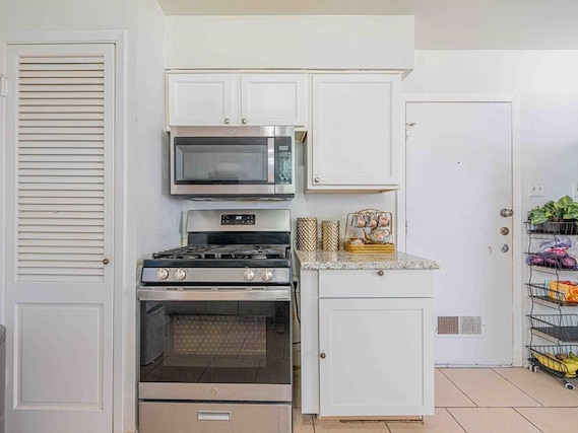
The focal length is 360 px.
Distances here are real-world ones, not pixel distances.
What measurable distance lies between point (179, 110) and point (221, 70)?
34cm

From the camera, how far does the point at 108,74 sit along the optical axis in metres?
1.64

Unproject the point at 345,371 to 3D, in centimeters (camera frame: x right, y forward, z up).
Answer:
(27, 176, -75)

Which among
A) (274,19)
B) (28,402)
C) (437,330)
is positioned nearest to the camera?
(28,402)

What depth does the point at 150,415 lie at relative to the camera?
1649 mm

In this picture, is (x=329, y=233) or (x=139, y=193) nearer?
(x=139, y=193)

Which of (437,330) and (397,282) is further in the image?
(437,330)

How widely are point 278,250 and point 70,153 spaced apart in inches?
43.2

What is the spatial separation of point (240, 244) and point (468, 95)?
1.88 metres

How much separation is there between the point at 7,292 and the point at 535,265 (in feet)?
10.2

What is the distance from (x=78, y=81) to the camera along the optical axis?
1.64m

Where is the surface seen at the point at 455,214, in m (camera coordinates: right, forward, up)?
(1.16, 2.59, 0.01)

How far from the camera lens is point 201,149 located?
2035 mm

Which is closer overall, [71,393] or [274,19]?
[71,393]

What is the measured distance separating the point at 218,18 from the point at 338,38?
2.28 ft

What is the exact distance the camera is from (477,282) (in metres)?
2.59

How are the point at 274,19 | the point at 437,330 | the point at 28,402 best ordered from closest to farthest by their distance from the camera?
the point at 28,402, the point at 274,19, the point at 437,330

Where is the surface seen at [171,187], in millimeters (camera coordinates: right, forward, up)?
(-663, 2021, 165)

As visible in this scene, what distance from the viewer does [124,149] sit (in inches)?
64.8

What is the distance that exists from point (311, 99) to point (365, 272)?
3.39 ft

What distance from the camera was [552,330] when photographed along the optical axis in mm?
2484

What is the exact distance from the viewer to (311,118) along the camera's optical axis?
2.11 meters

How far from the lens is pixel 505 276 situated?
260cm
